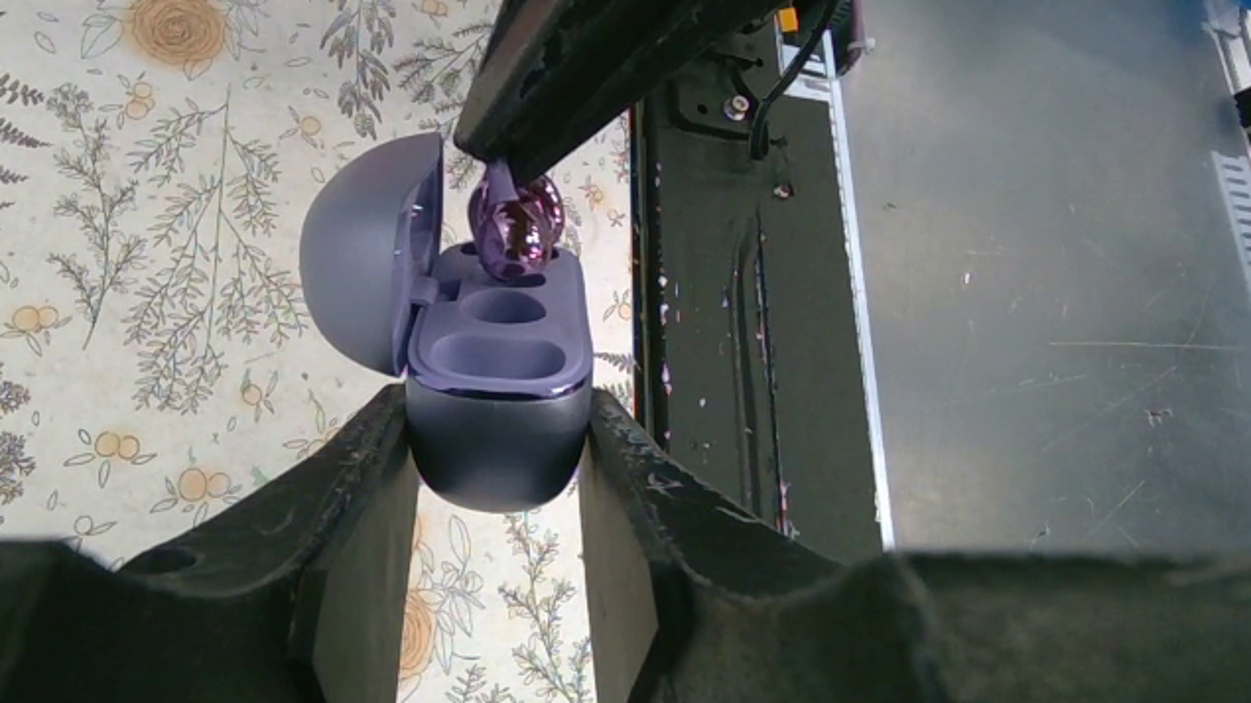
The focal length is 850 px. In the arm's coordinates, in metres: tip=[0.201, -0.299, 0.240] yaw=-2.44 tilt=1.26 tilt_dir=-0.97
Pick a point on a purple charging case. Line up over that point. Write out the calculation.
Purple charging case: pixel (483, 339)
Spot straight below the gripper: (496, 406)
Error right in the image ≈ -0.010 m
Error up in the image ≈ 0.002 m
Image right, in the arm's axes = (cos(yaw), sin(yaw)) = (cos(-2.44), sin(-2.44)) = (-0.764, -0.645)
Image up, in the arm's axes = (-sin(yaw), cos(yaw)) = (0.645, -0.764)
Move = error right * image right + error up * image up = -0.010 * (-0.764, -0.645) + 0.002 * (0.645, -0.764) = (0.009, 0.005) m
Goal = tip + move = (0.201, -0.299) + (0.009, 0.005) = (0.210, -0.294) m
Length of the move = sqrt(0.009^2 + 0.005^2) = 0.010 m
Lined up before the move (within 0.02 m)? 0.010 < 0.02, so yes
